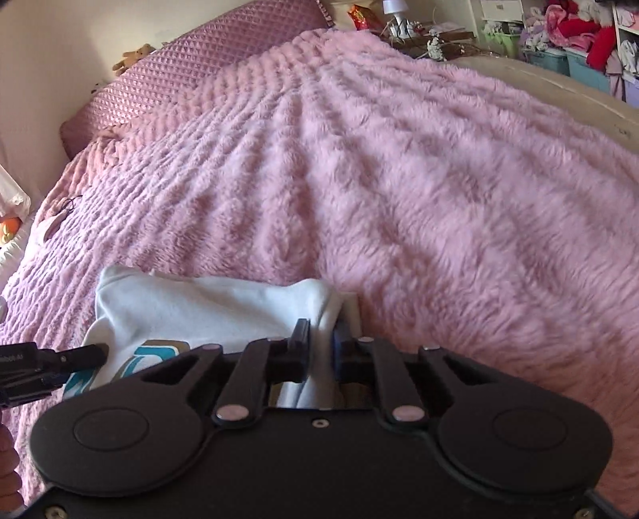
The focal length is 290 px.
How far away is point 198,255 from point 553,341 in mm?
282

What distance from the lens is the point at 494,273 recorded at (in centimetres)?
13.5

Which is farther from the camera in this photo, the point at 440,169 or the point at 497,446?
the point at 440,169

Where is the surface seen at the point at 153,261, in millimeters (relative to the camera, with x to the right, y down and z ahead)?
(-184, 3, 293)

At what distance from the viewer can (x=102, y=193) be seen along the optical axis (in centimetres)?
80.4

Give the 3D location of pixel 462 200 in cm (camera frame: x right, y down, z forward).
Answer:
(9.3, -3.8, 18.0)

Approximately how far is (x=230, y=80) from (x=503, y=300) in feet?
4.78

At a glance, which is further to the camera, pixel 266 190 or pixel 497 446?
pixel 266 190

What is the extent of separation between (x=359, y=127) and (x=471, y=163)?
17.2cm

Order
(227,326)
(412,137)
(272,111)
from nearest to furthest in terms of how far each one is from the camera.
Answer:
(227,326), (412,137), (272,111)

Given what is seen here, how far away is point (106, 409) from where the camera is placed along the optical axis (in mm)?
48

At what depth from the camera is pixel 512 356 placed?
10.4cm

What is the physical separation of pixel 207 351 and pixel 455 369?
7.4cm

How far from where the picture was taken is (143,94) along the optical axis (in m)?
1.41

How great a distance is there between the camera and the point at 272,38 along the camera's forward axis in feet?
4.32

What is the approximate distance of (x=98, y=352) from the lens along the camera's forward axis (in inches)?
6.65

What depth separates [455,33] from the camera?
841mm

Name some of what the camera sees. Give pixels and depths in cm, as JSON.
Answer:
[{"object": "bedspread", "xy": [399, 179], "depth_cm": 22.7}, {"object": "purple quilted headboard", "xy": [208, 60], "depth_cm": 134.9}]
